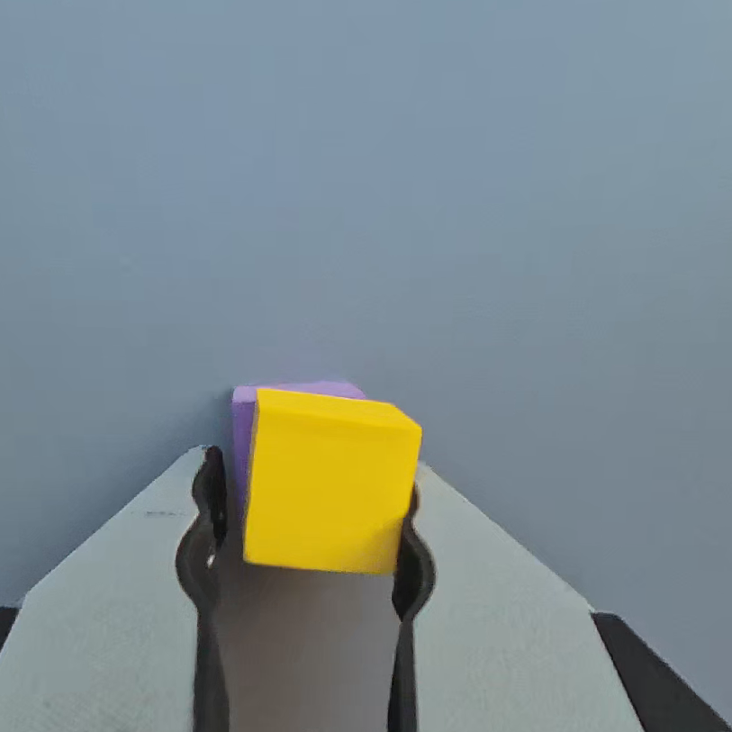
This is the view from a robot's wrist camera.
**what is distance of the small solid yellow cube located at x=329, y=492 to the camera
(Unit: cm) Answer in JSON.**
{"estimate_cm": 11.2}

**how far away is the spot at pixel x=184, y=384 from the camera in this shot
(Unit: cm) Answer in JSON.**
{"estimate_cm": 15.5}

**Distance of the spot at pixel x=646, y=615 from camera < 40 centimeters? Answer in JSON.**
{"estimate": true}

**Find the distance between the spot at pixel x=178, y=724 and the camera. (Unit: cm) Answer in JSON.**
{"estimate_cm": 6.9}

